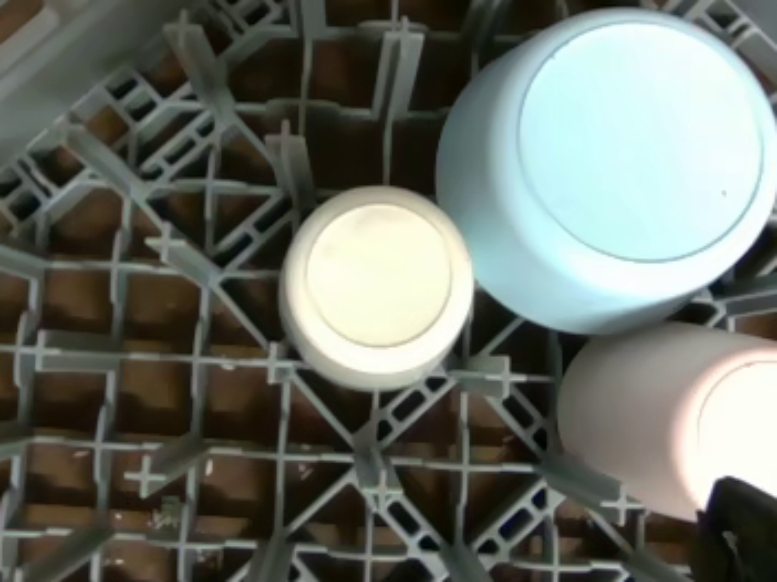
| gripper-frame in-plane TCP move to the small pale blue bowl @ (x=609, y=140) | 8.9cm right, 1.7cm up |
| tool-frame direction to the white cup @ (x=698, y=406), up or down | down |
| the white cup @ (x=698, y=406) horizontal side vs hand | right |
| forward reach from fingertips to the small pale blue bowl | 15.9cm |
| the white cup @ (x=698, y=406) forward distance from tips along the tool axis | 11.3cm |
